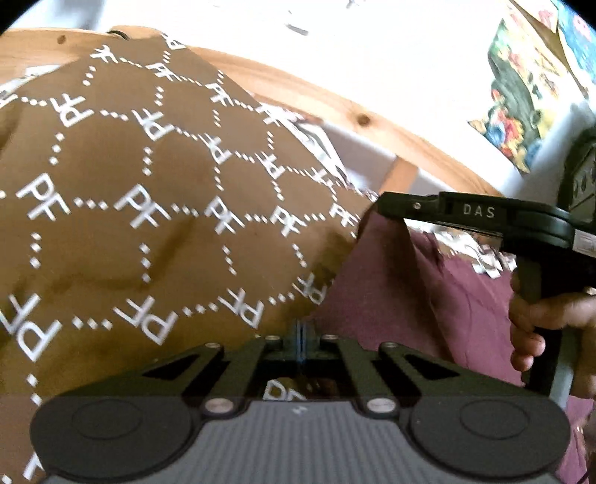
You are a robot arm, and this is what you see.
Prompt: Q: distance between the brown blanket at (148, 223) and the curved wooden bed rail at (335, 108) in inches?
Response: 13.9 inches

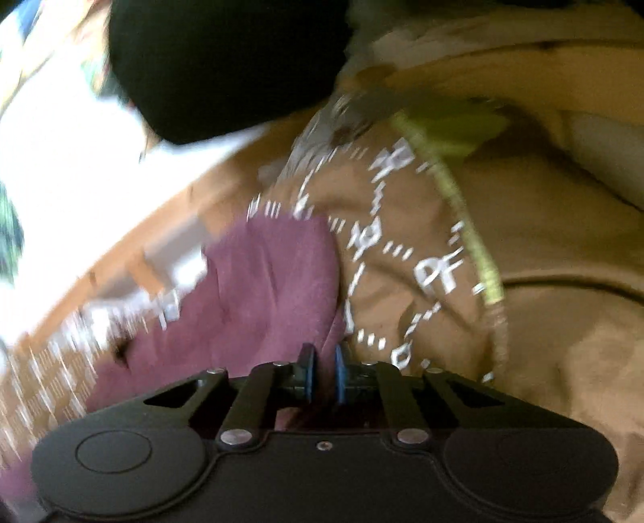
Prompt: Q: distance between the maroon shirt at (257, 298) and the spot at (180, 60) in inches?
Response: 8.4 inches

